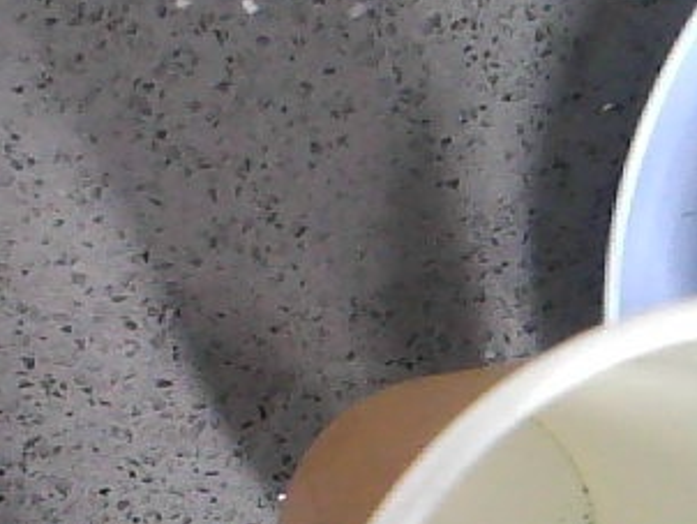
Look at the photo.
Say which is nearer to the lens: pixel 481,174 or pixel 471,497. Answer in a sentence. Of pixel 481,174 and pixel 471,497, the shallower in depth is pixel 471,497.
How much is the distance from pixel 340,423 to pixel 176,273? Answer in a sentence. A string stretched from pixel 340,423 to pixel 176,273 would measure 48 millimeters.
Tell me the distance from the viewpoint to pixel 340,423. Answer in a sentence. Seen from the camera, pixel 340,423 lies at a depth of 243 millimeters.
What depth would a depth sensor at the camera report for pixel 319,308? Answer in a sentence. The distance between the lens and pixel 319,308 is 251 millimeters.
